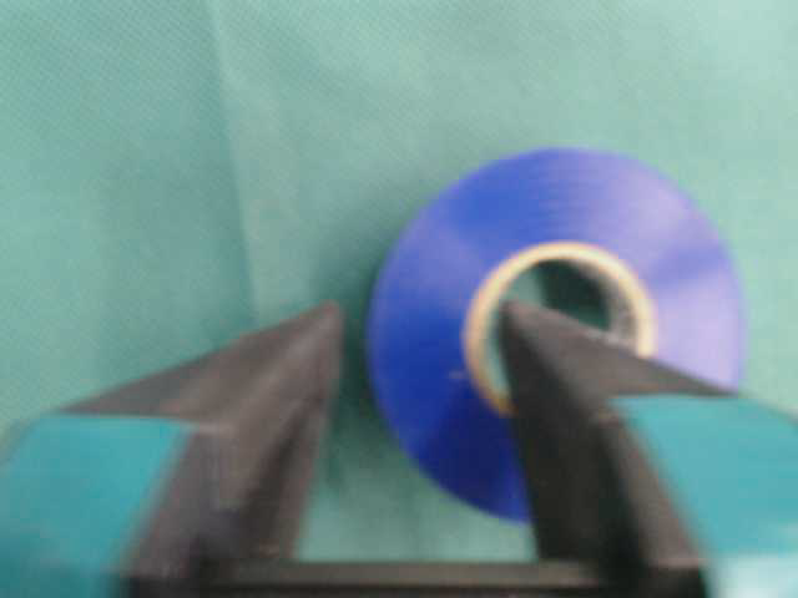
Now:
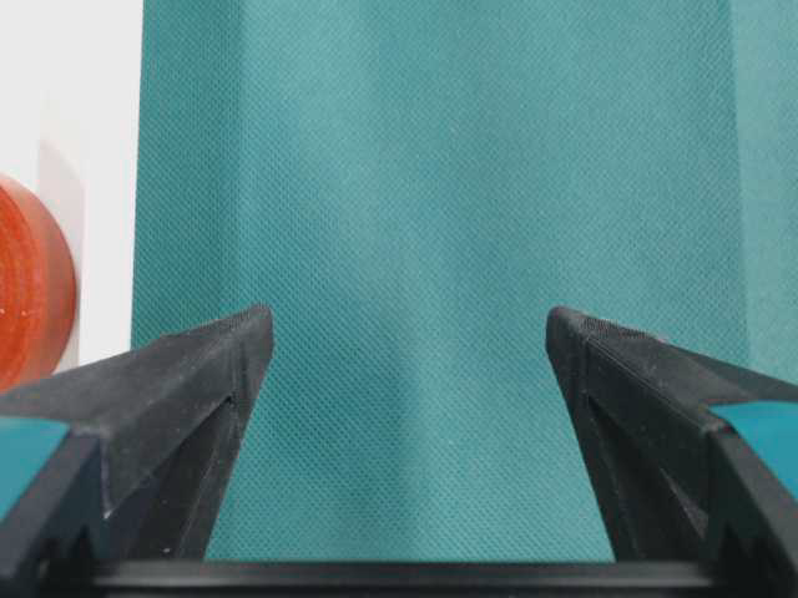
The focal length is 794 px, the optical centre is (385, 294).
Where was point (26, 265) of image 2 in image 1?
out of view
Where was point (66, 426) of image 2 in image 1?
on the gripper
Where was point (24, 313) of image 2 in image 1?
out of view
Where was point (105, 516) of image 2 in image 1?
on the gripper
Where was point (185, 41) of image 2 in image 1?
out of view
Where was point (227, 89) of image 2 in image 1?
out of view
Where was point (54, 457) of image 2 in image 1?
on the gripper
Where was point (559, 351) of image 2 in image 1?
on the gripper
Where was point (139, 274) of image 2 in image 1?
out of view
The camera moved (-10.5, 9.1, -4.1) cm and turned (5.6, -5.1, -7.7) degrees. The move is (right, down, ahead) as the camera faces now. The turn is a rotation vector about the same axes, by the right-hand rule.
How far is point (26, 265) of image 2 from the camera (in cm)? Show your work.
In image 1: out of view, so can't triangulate
Depth by eye: about 19.1 cm
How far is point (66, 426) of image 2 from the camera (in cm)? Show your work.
In image 1: it moves with the camera, so can't triangulate
Depth by eye: about 9.4 cm
